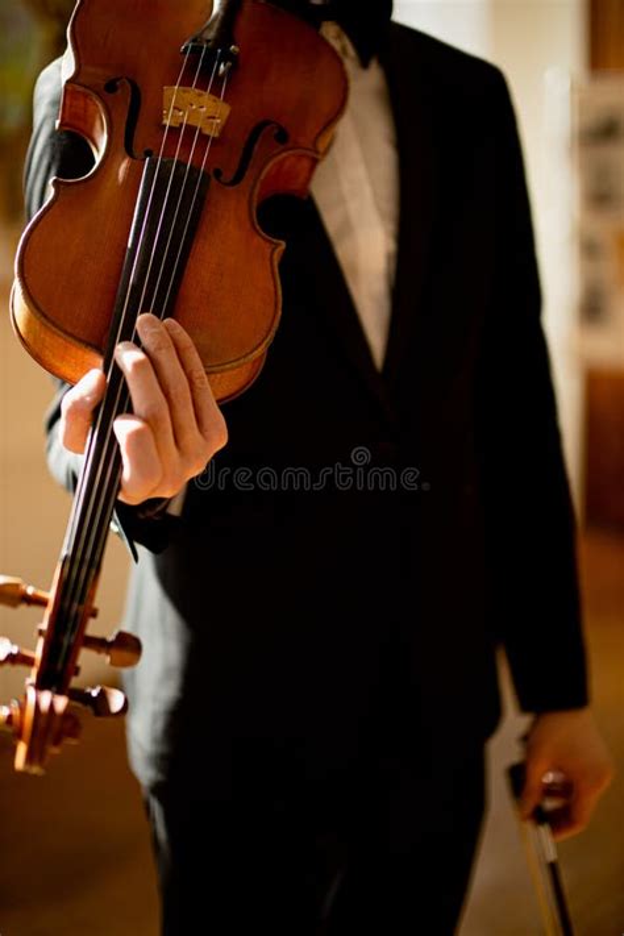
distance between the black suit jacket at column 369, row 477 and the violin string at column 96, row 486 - 320 millimeters
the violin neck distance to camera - 875 millimeters
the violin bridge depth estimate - 965 millimeters
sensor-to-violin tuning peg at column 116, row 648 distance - 922 millimeters
